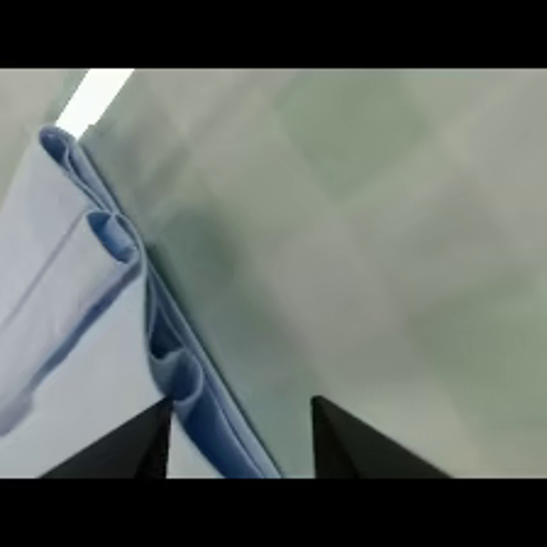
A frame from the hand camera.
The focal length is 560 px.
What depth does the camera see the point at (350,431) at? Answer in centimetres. 16.4 cm
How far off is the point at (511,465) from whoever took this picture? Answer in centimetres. 18.3 cm
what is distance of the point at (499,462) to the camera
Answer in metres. 0.186 m
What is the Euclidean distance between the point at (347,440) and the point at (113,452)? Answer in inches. 2.5 in
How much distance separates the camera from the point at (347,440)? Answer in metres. 0.157 m
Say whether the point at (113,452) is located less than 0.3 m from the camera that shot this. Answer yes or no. yes
